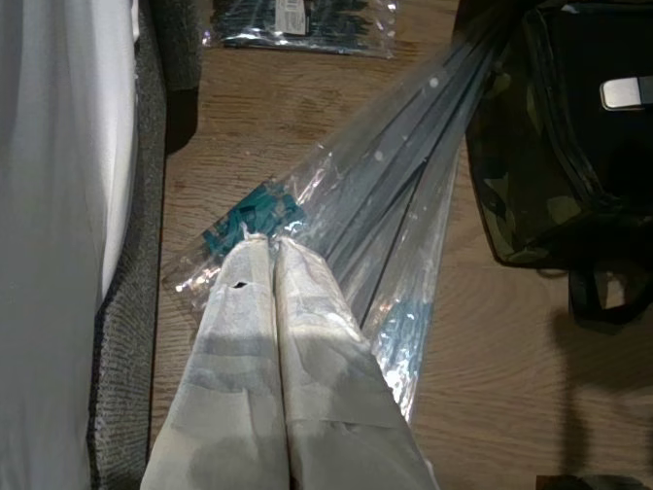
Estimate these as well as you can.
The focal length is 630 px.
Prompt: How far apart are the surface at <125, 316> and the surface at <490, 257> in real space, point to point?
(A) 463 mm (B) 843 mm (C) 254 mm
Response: A

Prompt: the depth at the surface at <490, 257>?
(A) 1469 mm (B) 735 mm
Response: B

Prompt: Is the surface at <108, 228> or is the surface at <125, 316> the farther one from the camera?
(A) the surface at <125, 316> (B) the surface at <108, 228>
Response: A

